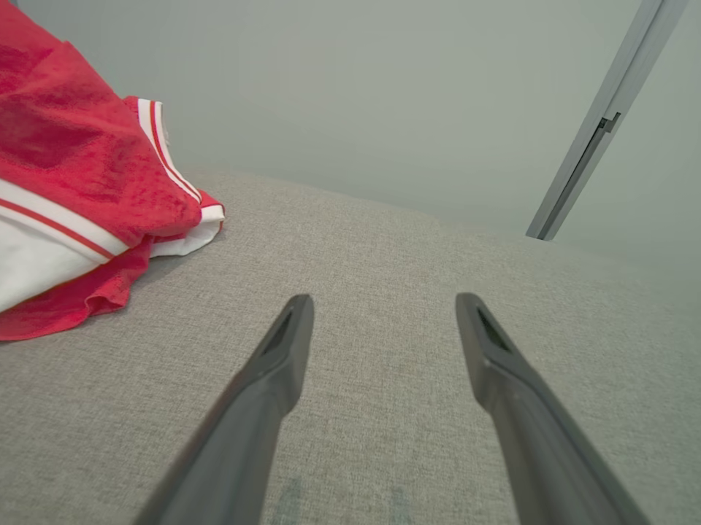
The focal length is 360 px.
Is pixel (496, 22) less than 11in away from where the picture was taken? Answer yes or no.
No
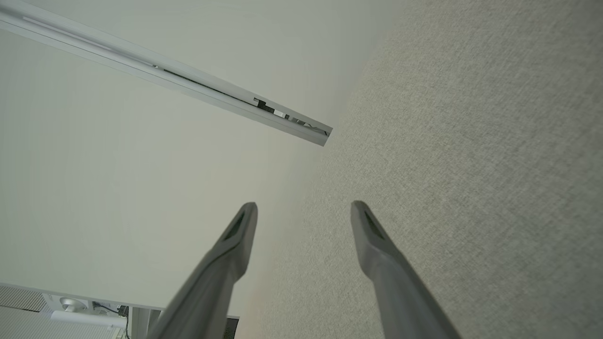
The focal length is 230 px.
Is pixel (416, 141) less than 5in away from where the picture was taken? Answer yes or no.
No
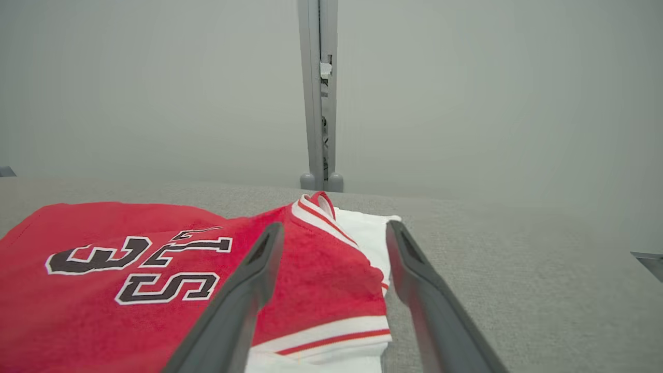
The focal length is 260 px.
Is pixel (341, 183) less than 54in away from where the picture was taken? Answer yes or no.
Yes
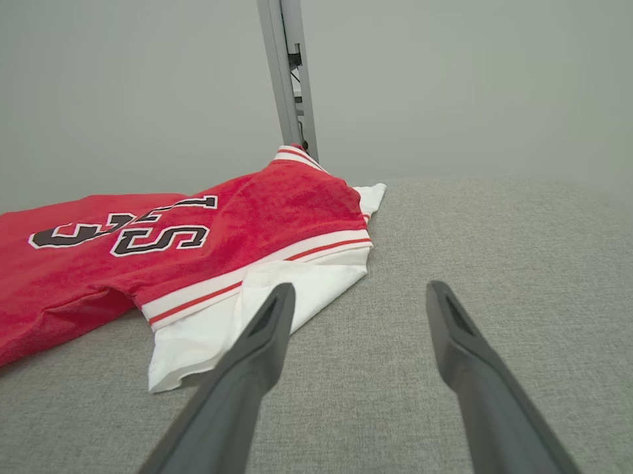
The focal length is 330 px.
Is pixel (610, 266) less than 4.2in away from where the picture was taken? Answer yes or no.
No
